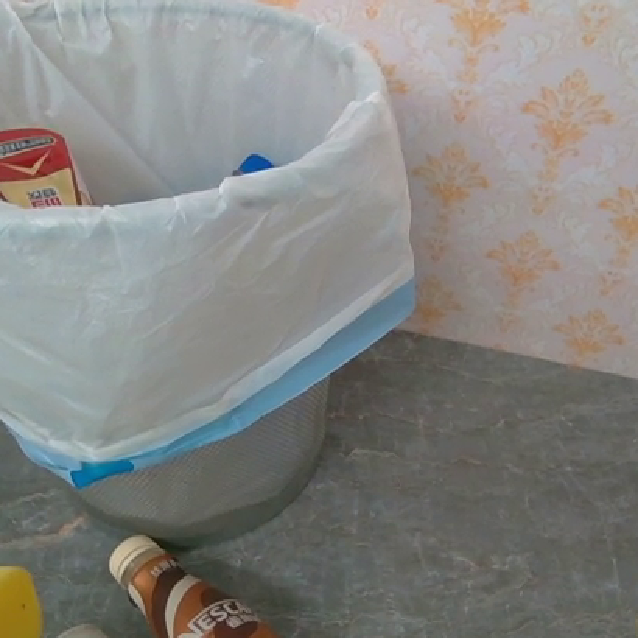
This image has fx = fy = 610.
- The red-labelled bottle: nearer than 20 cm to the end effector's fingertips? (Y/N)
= N
